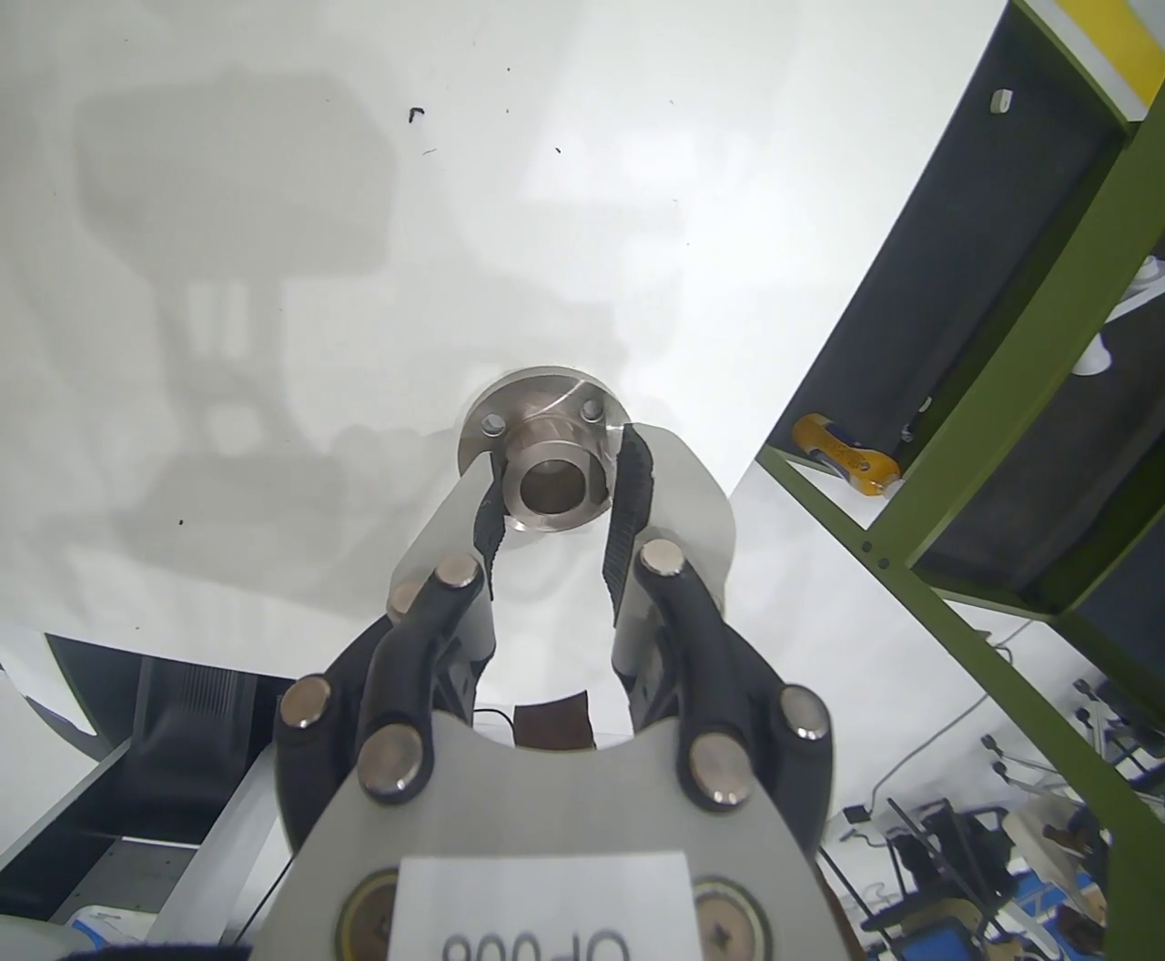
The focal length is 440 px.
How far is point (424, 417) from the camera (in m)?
0.13
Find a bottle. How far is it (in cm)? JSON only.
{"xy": [871, 471], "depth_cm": 60.4}
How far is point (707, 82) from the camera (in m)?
0.10
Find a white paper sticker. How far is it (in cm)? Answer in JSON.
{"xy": [608, 905], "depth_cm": 4.4}
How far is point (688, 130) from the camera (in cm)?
10.0
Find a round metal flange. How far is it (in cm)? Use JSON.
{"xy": [552, 425], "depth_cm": 12.4}
